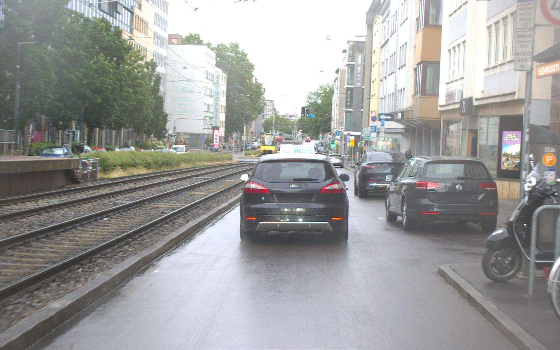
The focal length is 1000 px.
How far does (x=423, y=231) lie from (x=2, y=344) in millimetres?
12551

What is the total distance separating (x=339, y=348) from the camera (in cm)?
774

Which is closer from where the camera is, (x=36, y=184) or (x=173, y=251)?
(x=173, y=251)

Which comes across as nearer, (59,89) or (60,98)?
(59,89)

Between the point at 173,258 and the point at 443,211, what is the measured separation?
6.35m

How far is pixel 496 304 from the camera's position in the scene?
9730mm

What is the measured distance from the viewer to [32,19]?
190ft

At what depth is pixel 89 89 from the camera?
224 feet

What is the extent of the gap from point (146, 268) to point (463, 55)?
3259cm

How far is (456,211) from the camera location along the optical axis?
18600 mm

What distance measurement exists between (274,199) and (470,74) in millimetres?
26246

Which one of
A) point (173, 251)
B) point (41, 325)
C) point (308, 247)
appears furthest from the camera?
point (308, 247)

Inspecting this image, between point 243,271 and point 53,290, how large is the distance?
2540 millimetres

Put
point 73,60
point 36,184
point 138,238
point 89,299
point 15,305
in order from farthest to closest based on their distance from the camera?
1. point 73,60
2. point 36,184
3. point 138,238
4. point 15,305
5. point 89,299

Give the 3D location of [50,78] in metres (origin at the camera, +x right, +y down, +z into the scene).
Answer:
(-13.38, -5.41, 58.78)

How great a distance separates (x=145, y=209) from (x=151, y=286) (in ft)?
46.0

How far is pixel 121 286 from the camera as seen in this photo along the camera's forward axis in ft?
35.1

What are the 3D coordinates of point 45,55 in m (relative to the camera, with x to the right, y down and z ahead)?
(-13.46, -6.62, 57.70)

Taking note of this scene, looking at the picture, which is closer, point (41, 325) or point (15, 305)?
point (41, 325)

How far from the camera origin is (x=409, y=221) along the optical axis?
19.1 m

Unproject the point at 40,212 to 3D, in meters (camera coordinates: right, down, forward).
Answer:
(-5.22, 0.90, 21.98)

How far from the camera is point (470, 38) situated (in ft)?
132

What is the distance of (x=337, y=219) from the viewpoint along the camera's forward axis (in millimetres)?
15479
